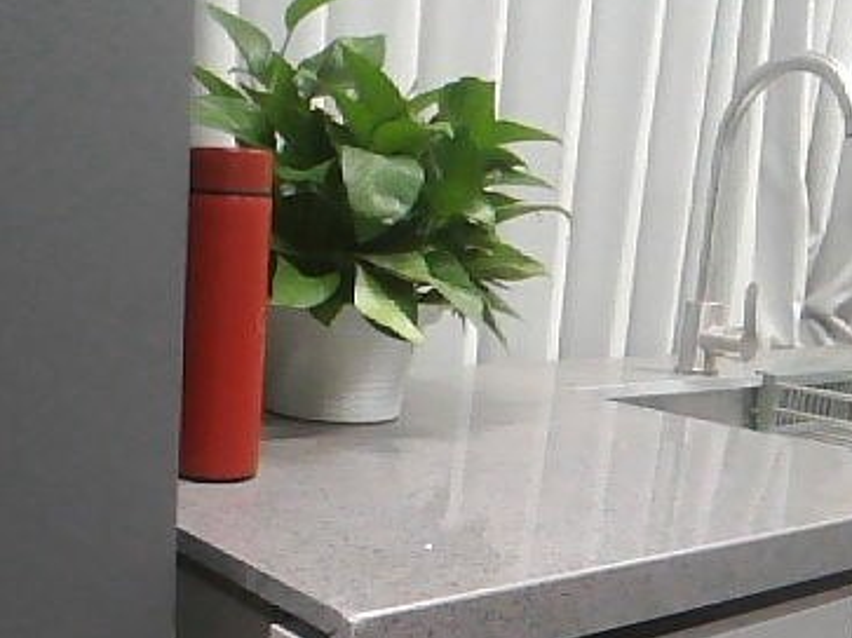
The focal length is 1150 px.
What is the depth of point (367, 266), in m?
1.001
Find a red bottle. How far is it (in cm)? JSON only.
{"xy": [226, 310], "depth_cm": 80.4}
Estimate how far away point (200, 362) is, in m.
0.816
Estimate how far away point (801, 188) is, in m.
1.820
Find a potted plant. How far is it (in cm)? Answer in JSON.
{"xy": [364, 167], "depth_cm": 96.1}
